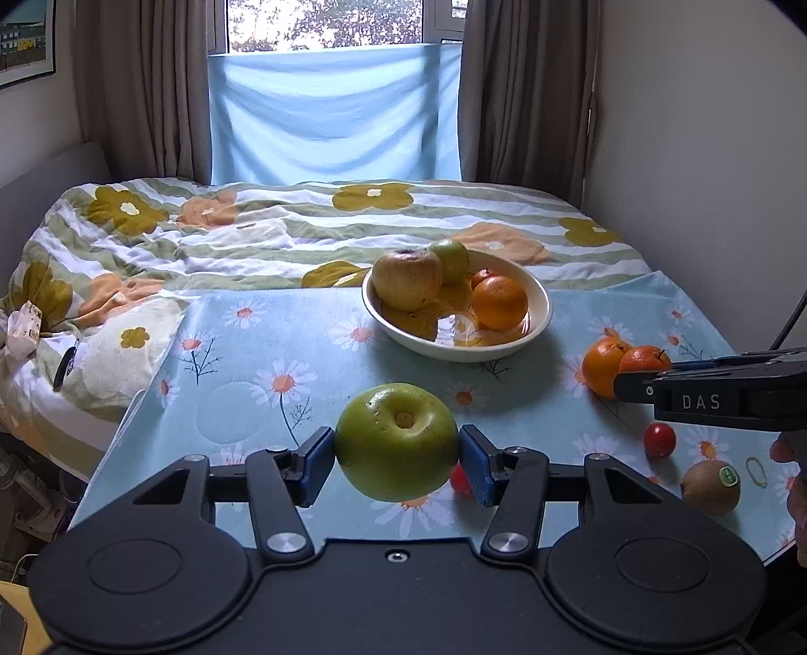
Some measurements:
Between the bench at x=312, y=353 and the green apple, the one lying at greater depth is the bench.
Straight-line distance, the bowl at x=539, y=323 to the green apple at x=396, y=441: 28 cm.
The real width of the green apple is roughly 5 cm.
